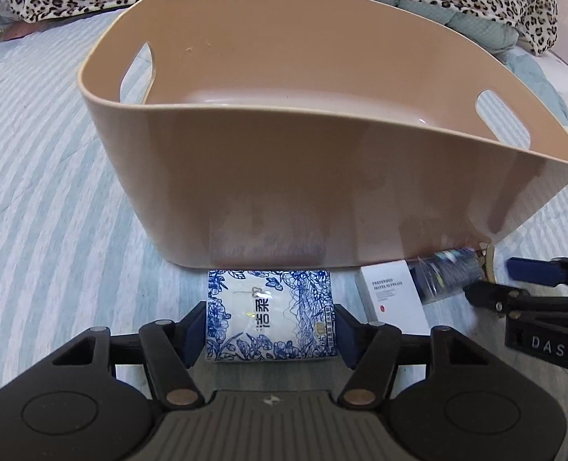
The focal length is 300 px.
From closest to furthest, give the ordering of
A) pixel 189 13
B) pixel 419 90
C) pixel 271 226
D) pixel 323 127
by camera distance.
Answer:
pixel 323 127 < pixel 271 226 < pixel 189 13 < pixel 419 90

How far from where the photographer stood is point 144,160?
0.085 meters

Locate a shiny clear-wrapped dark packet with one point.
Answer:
(444, 272)

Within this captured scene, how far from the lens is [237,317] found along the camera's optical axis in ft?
0.421

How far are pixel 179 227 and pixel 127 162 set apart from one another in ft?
0.129

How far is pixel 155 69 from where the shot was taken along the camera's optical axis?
0.568 feet

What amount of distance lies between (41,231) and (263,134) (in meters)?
0.180

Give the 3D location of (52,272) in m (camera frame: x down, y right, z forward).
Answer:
(0.025, -0.142, 0.144)

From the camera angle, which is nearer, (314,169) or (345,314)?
(314,169)

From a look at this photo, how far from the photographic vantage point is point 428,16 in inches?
20.60

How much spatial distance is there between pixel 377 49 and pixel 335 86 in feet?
0.188

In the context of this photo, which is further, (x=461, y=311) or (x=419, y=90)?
(x=419, y=90)

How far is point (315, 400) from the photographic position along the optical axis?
58 millimetres

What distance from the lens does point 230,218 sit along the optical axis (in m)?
0.114

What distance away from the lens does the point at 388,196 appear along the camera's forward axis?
0.109m

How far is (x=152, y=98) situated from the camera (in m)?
0.170

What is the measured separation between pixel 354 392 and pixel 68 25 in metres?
0.730

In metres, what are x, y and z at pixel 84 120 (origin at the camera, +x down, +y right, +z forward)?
(-0.102, -0.181, 0.219)
